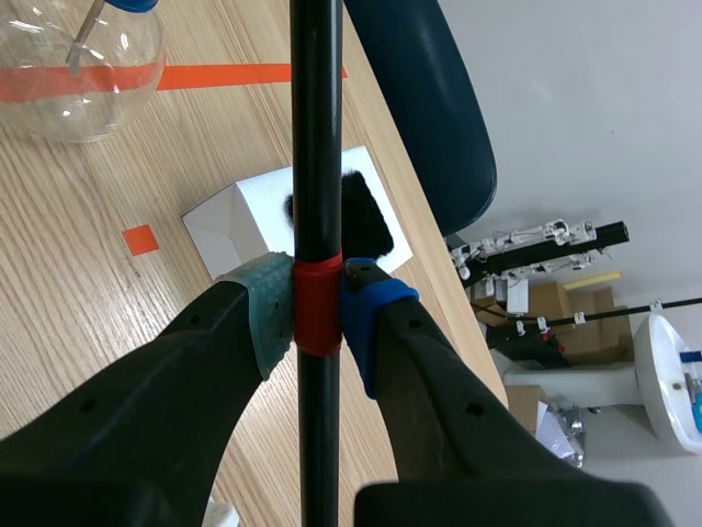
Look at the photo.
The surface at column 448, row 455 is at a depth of 60 mm.
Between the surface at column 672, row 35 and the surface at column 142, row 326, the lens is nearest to the surface at column 142, row 326.
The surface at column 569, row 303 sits 2100 mm from the camera.
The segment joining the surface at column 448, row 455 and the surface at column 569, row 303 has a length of 2292 mm.
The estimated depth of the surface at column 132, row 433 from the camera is 60 mm.
